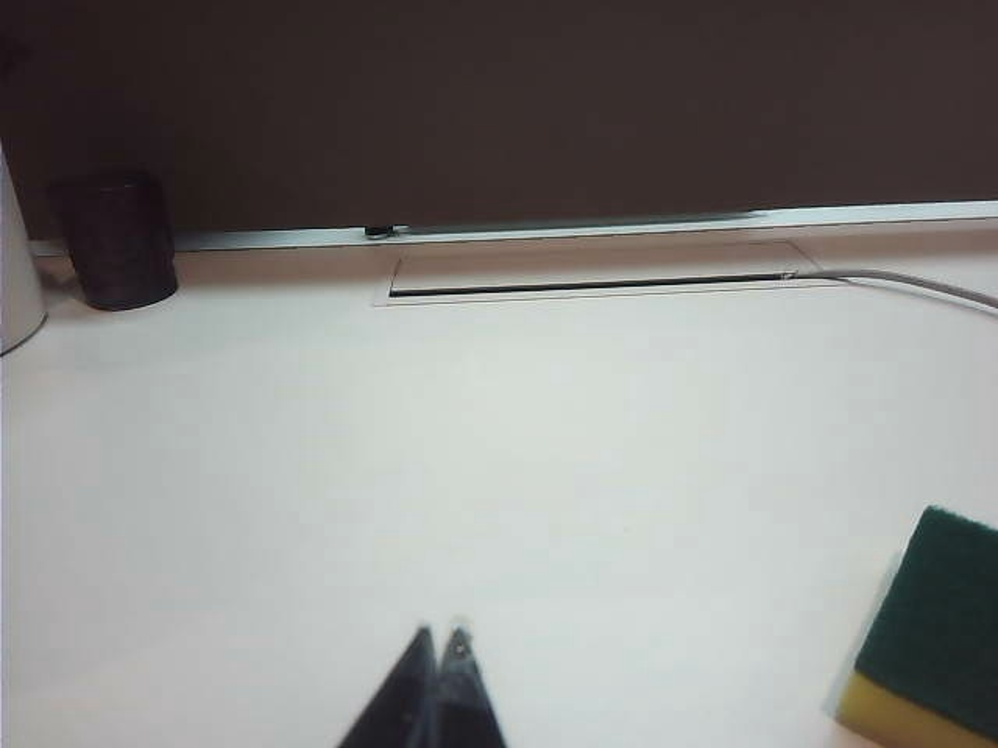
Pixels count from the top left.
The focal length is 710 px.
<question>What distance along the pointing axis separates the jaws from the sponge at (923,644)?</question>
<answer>4.3 inches</answer>
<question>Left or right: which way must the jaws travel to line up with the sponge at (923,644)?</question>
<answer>right</answer>
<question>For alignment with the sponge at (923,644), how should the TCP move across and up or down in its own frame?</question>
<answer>right by 6.0 inches, down by 4.8 inches</answer>
